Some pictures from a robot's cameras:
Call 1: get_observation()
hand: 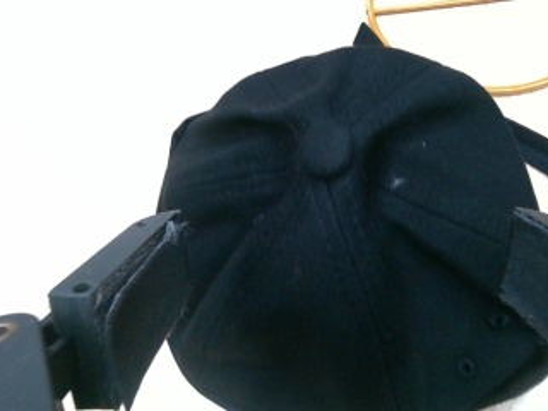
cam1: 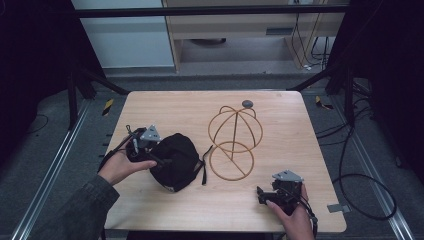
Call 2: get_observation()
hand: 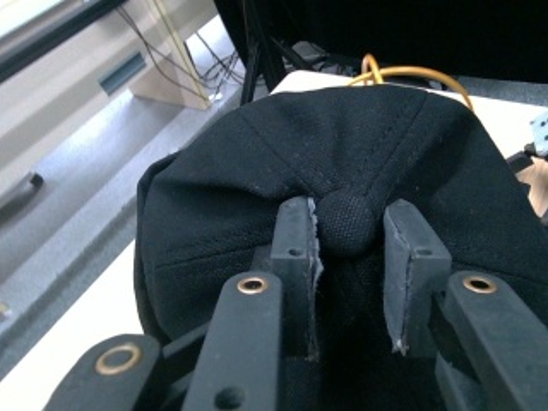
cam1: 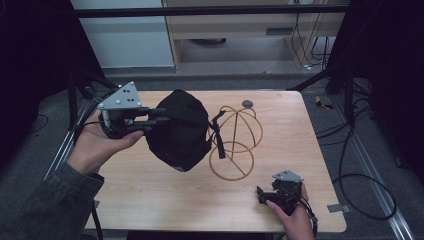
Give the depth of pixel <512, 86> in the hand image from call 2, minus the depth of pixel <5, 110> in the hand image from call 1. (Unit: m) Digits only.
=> 1.076
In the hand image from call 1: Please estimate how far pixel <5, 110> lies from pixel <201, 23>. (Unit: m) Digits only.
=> 0.164
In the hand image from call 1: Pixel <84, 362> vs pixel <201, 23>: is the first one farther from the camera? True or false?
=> False
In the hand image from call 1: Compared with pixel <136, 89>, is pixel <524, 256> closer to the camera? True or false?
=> True
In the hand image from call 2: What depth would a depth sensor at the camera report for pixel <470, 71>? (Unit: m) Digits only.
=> 1.365
